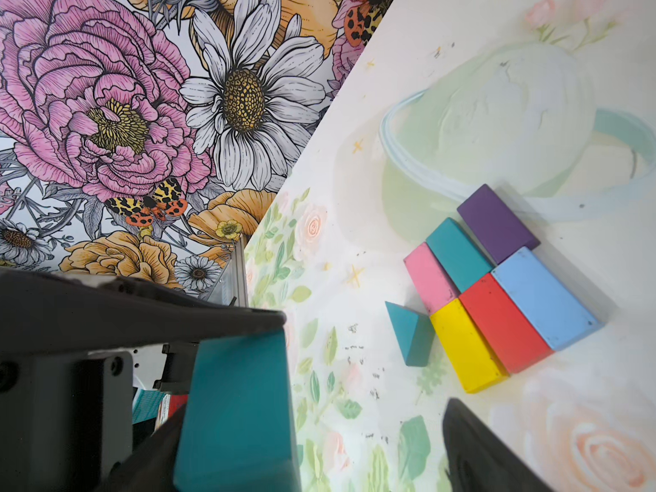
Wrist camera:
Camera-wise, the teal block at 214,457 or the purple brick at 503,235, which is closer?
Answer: The teal block
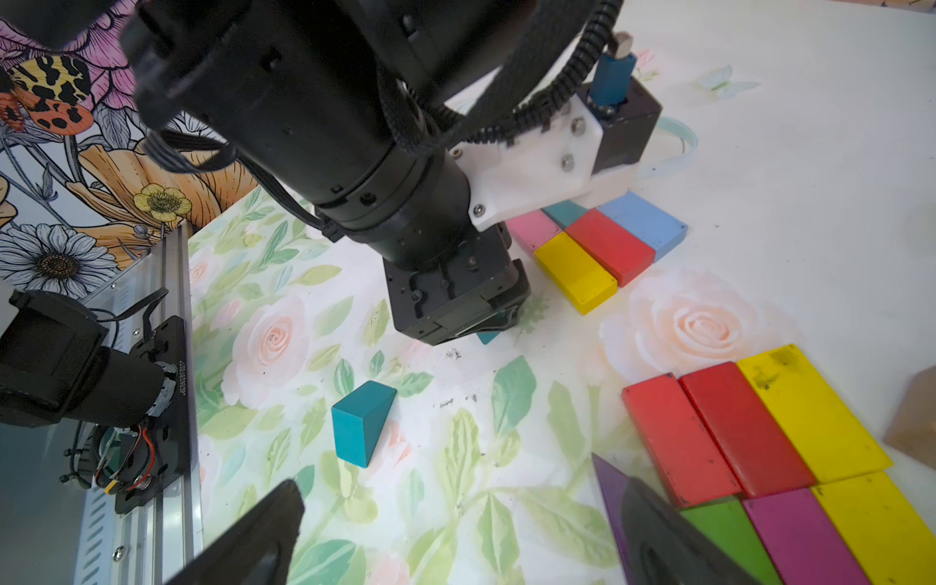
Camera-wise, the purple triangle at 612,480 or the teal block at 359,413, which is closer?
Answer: The purple triangle
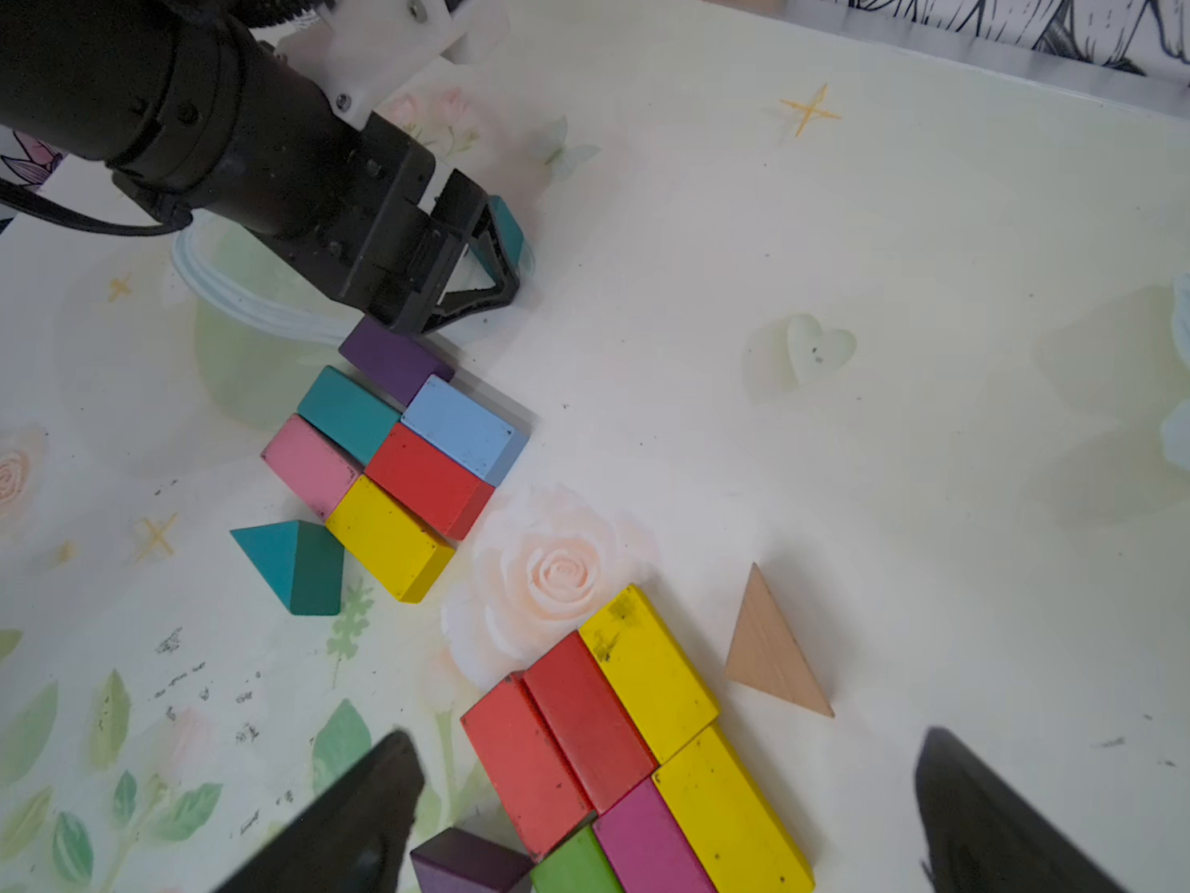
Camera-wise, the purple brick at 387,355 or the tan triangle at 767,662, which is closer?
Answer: The tan triangle
